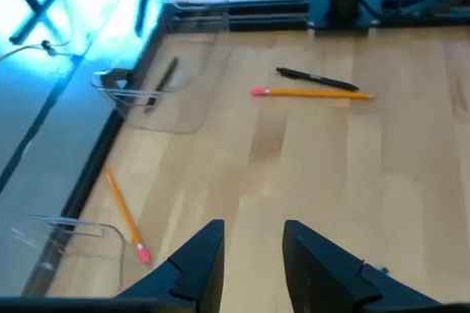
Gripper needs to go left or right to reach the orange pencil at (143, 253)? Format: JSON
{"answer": "left"}

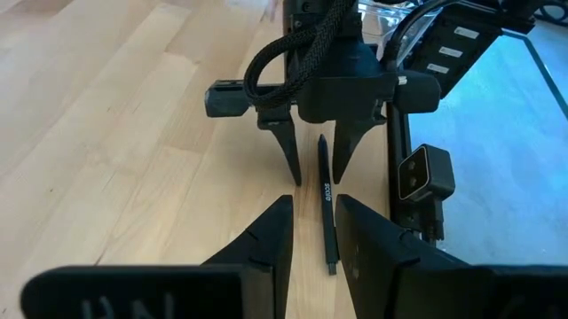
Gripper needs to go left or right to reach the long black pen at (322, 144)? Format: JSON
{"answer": "right"}

